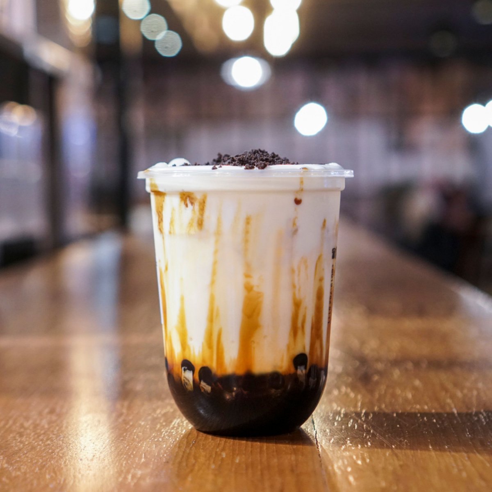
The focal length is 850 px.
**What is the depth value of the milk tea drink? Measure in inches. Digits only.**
14.8

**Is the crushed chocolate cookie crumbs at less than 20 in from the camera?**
Yes

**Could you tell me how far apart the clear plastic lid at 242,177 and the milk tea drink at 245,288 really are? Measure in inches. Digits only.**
2.0

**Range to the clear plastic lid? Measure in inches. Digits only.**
14.4

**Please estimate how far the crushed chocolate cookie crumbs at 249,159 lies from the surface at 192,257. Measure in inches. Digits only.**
2.0

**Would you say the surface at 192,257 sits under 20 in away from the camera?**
Yes

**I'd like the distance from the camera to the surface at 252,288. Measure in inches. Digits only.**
14.8

